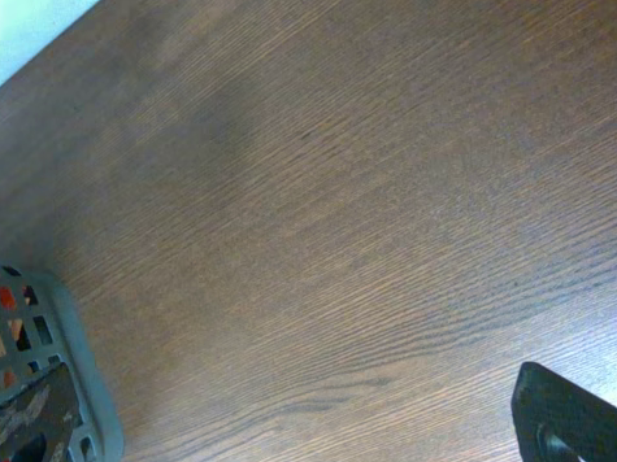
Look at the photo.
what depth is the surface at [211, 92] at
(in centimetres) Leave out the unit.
36.0
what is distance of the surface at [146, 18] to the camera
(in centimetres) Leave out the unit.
38.0
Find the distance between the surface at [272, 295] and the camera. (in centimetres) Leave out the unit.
34.2
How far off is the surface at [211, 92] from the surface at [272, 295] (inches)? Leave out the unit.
7.1
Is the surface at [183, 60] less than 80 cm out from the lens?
Yes
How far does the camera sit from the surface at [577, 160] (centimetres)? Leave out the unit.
28.5
